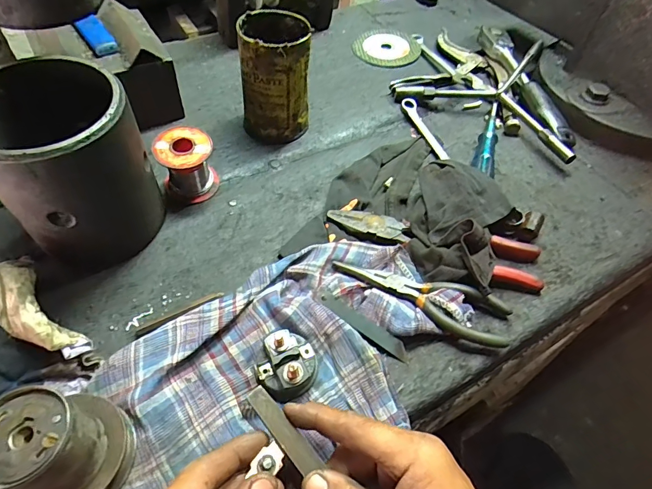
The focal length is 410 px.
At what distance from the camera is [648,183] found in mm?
465

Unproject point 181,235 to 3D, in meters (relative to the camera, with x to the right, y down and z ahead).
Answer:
(-0.137, -0.008, 0.390)

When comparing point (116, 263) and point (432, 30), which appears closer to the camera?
point (116, 263)

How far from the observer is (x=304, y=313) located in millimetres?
334

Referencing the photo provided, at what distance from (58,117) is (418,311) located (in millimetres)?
333

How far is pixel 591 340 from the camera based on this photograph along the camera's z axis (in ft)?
4.059

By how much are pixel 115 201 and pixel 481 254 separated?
1.015ft

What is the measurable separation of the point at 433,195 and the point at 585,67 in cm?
32.8

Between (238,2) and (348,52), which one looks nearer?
(238,2)

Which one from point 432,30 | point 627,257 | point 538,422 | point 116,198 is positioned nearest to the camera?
point 116,198

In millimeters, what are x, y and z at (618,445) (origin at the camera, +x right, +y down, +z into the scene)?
(819, 564, 1156)

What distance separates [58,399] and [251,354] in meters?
0.129

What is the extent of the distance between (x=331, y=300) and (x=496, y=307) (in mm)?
143

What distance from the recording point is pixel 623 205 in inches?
17.48

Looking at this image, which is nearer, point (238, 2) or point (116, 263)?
point (116, 263)

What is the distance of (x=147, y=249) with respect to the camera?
38.0 cm

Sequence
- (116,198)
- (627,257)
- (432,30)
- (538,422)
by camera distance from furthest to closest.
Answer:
1. (538,422)
2. (432,30)
3. (627,257)
4. (116,198)

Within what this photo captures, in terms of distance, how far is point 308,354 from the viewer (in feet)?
1.035

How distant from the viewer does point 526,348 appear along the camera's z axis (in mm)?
371

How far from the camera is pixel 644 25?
1.520 ft

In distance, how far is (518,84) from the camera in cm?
55.2

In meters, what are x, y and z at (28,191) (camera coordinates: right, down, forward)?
(-0.199, -0.036, 0.276)

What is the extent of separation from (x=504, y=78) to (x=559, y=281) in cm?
32.2
